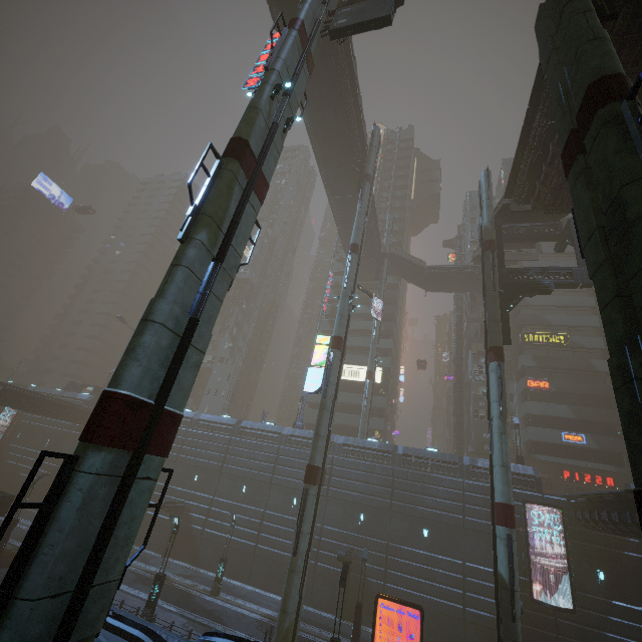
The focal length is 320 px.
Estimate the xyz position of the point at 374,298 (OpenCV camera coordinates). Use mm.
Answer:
(9002, -3786, 53844)

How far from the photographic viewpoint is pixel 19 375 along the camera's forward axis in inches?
2817

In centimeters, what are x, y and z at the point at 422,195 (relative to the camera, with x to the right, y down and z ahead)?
(2137, -2642, 6738)

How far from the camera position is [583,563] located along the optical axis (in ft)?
78.8

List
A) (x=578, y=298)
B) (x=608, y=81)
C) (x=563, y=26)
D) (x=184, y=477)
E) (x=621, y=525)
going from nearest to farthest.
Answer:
(x=608, y=81) → (x=563, y=26) → (x=621, y=525) → (x=184, y=477) → (x=578, y=298)

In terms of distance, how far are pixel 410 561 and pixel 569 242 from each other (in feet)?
95.4

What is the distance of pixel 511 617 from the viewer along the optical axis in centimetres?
1467

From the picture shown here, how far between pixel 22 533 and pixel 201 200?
39.3 metres

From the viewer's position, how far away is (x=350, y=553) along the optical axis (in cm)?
2711

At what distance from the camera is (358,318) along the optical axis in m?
54.0

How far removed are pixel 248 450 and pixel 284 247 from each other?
53.4 metres

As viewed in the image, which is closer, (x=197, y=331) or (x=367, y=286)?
(x=197, y=331)

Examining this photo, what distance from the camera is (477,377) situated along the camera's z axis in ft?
139

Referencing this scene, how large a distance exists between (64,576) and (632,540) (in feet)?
115

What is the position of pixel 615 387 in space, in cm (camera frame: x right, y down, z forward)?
(578, 131, 630)

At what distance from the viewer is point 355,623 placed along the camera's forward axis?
867 inches

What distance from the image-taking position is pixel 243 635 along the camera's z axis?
2017cm

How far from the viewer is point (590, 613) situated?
2258cm

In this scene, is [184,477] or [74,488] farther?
[184,477]

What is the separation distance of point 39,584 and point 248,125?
13112 millimetres

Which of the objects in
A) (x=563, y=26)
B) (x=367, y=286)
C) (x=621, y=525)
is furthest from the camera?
(x=367, y=286)

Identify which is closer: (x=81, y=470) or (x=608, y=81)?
(x=81, y=470)

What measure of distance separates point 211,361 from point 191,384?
176ft
